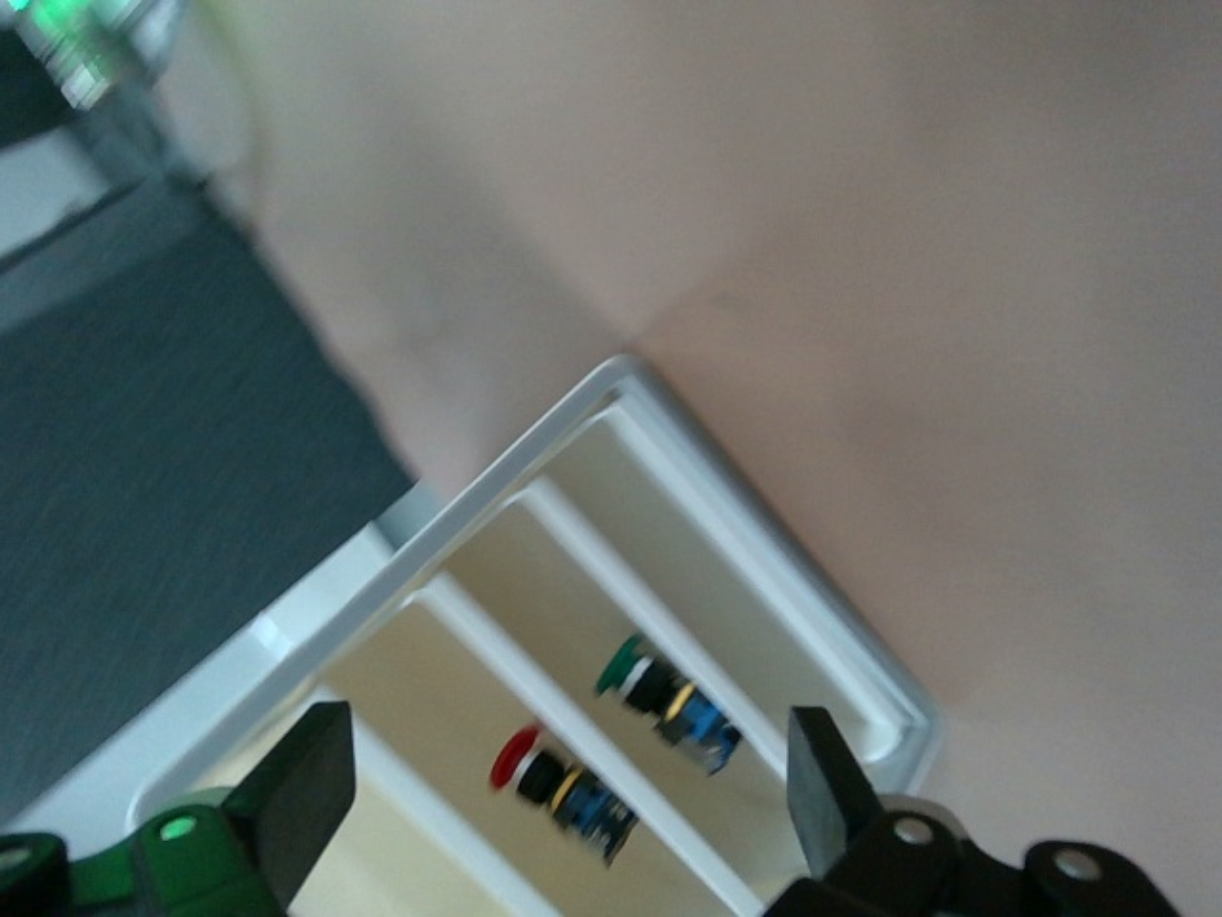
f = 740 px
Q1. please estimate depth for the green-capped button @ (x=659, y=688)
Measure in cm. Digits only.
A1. 38.5

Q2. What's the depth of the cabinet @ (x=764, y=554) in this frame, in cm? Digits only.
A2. 40.5

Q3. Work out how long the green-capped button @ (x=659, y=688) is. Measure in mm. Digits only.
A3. 79

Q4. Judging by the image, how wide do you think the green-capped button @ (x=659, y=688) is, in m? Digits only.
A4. 0.033

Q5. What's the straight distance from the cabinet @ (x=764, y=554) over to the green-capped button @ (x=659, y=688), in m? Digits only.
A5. 0.091

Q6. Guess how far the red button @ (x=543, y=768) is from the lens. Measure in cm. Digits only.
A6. 38.4

